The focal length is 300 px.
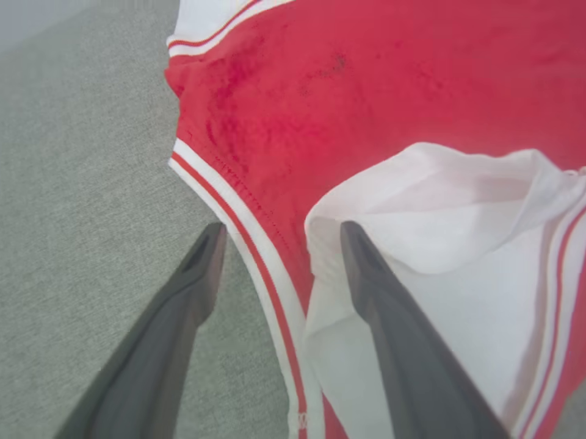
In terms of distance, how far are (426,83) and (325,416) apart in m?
0.171

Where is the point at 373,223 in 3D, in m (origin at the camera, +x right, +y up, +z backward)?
(0.035, -0.002, -0.132)

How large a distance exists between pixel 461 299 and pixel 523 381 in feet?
0.128

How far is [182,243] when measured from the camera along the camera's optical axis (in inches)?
5.97

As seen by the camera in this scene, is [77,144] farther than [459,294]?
Yes

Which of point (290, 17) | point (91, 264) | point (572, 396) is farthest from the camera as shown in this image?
point (290, 17)

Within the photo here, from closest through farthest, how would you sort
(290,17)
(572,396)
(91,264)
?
1. (572,396)
2. (91,264)
3. (290,17)

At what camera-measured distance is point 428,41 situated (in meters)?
0.169

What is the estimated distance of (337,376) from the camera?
0.126 meters

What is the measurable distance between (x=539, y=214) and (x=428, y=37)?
11.7cm

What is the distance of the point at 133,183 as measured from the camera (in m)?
0.167

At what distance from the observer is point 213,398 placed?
5.15 inches

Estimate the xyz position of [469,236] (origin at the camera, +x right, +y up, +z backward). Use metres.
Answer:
(0.077, -0.008, -0.130)

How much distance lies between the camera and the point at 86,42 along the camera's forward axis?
0.222 metres

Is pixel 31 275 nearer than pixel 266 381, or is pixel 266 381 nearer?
pixel 266 381

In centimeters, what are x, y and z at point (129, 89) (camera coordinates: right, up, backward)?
(-10.7, 8.5, -19.1)

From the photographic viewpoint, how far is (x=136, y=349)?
0.208ft

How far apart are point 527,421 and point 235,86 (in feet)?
0.686

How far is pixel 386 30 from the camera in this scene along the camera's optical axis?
17.4 cm

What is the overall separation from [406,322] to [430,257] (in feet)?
0.229

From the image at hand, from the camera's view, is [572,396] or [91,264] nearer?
[572,396]

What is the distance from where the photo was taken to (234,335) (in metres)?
0.137

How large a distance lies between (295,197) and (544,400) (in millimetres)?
136
